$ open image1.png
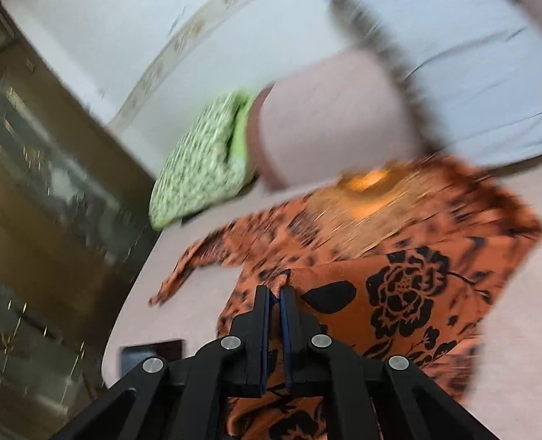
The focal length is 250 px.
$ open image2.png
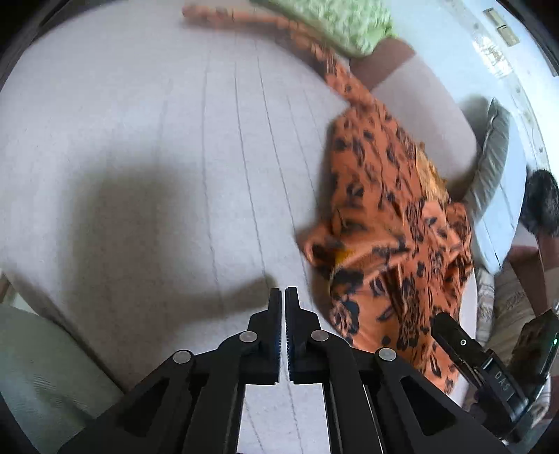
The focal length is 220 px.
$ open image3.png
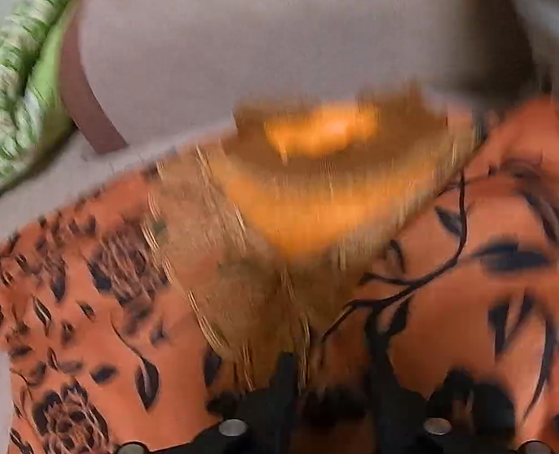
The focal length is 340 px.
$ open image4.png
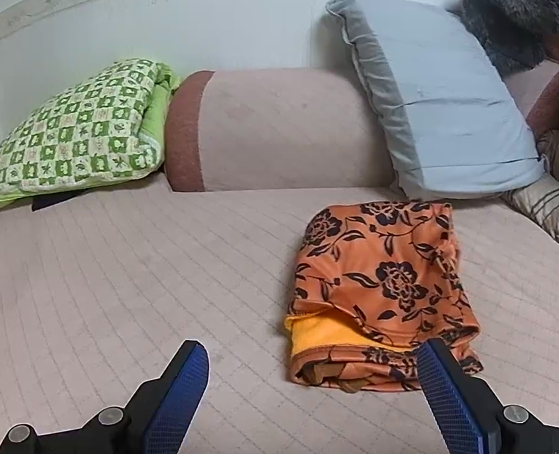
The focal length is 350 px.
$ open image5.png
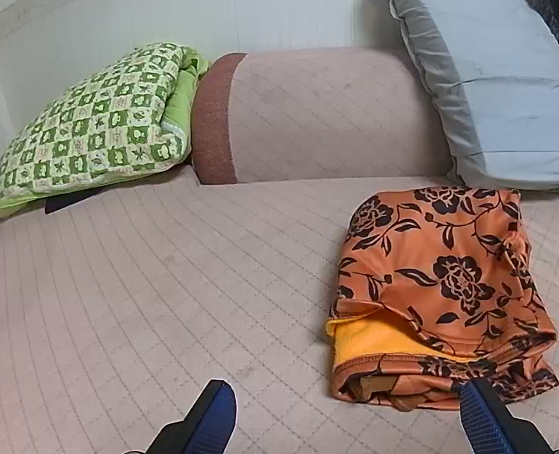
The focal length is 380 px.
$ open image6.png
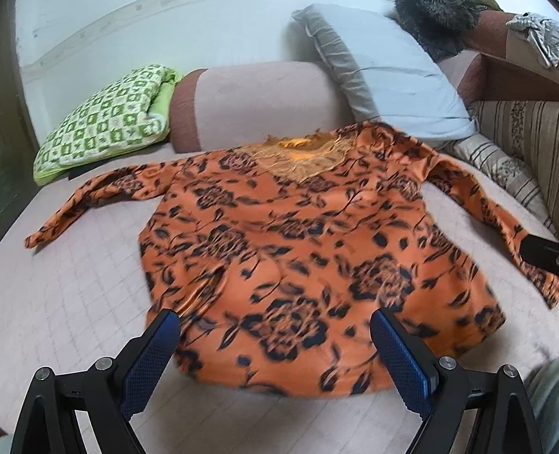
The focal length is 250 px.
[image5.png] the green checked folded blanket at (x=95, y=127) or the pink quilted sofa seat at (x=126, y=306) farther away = the green checked folded blanket
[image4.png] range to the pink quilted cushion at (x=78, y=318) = 0.444 m
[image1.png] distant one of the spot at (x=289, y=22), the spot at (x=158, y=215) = the spot at (x=158, y=215)
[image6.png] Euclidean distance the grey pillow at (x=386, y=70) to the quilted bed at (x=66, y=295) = 0.903 m
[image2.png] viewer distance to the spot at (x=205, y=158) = 0.156 m
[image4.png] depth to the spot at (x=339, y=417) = 0.318 m
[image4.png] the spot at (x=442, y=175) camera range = 0.604 m
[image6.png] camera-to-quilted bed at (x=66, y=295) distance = 0.304 m
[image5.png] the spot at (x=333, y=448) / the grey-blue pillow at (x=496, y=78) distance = 0.626 m
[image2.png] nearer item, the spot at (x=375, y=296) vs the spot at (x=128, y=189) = the spot at (x=128, y=189)
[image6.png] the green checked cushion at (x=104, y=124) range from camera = 0.562 m
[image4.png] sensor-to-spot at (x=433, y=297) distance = 0.379 m
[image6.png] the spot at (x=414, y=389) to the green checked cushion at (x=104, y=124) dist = 0.831 m
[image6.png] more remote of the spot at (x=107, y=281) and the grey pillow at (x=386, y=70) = the grey pillow at (x=386, y=70)
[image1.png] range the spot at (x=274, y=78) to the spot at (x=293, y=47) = 0.141 m
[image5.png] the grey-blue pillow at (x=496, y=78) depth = 0.552 m
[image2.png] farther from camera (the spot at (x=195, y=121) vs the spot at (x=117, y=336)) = the spot at (x=195, y=121)
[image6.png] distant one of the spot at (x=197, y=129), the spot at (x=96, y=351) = the spot at (x=197, y=129)
